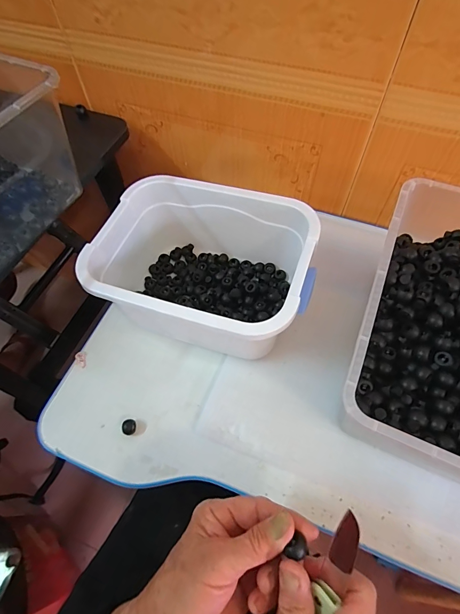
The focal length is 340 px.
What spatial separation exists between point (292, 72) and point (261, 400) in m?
0.41

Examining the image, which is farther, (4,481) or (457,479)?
(4,481)

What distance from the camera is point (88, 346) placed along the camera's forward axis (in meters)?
0.47

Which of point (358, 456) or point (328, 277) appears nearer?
point (358, 456)

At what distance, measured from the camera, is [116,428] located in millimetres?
413

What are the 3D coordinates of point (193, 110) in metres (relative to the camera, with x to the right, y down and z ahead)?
(-0.055, -0.296, 0.515)

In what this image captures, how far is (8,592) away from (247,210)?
0.74 m

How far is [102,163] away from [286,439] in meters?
0.48

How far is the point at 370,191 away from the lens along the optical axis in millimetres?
520

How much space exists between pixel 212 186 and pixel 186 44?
18.4 cm

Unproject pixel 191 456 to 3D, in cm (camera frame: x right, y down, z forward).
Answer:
(-4.4, 17.2, 39.4)

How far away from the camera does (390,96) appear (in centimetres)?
40.6

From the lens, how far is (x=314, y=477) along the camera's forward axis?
380mm

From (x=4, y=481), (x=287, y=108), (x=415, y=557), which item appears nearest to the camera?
(x=415, y=557)

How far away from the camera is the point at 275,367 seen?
1.416 ft

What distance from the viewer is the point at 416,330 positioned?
329mm

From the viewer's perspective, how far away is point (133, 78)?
50.7cm

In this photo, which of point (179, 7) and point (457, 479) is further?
point (179, 7)

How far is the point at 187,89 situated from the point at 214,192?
0.17 meters

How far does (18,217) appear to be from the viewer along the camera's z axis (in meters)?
0.45

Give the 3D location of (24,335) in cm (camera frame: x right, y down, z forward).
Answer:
(-72.7, 9.9, 120.9)

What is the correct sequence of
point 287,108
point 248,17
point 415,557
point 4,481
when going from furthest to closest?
point 4,481
point 287,108
point 248,17
point 415,557

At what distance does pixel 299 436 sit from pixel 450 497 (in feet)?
0.54
